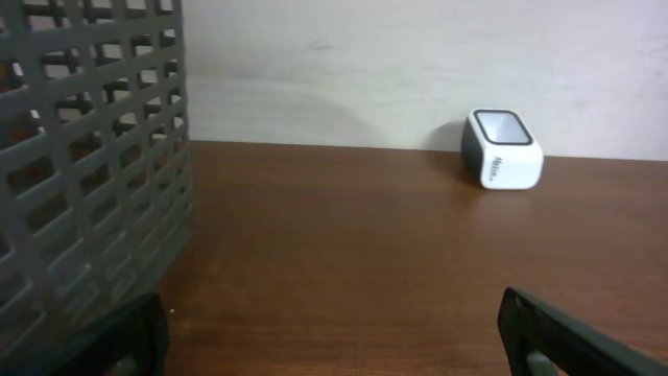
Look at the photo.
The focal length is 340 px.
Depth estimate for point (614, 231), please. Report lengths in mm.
435 mm from the camera.

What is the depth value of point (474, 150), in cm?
Around 53.8 cm.

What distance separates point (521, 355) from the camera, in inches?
Maybe 3.3 in.

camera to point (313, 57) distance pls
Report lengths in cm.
57.1 cm or so.

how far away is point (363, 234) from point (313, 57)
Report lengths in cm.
Roughly 32.7 cm.

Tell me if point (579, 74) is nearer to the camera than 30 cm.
no

